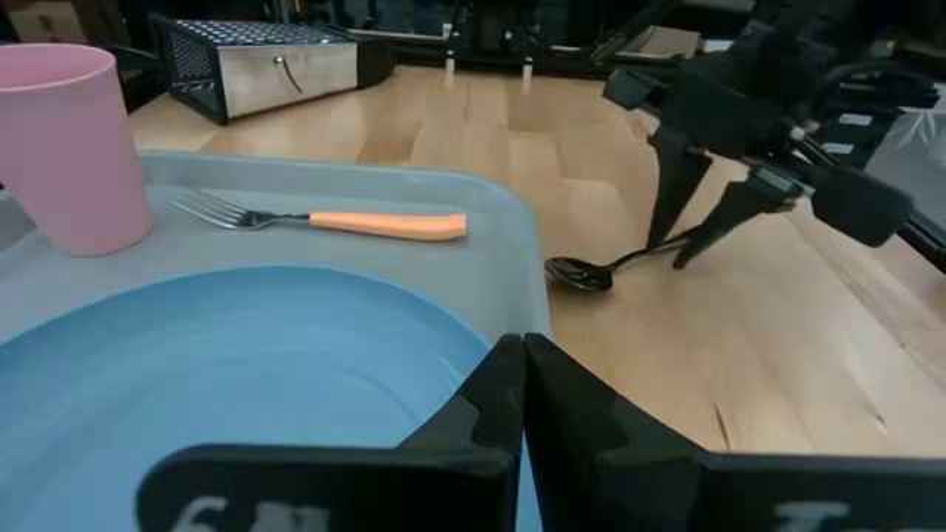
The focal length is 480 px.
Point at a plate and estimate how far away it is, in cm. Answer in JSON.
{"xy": [287, 355], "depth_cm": 24.6}
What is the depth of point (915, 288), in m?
0.34
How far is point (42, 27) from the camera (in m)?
2.48
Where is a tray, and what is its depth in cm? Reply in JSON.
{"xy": [475, 274], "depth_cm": 31.5}
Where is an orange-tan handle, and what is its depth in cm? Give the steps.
Position in the image: (399, 226)
Opposite edges: (312, 225), (466, 227)
Size in pixels = √((466 − 312)² + (227 − 225)²) = 154 px
True size ≈ 11.0 cm
Depth = focal length × true size ÷ size in pixels = 480 × 11.0 ÷ 154 = 34.3 cm
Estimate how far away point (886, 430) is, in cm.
24.3
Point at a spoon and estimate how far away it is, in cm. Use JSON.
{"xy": [586, 275], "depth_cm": 30.6}
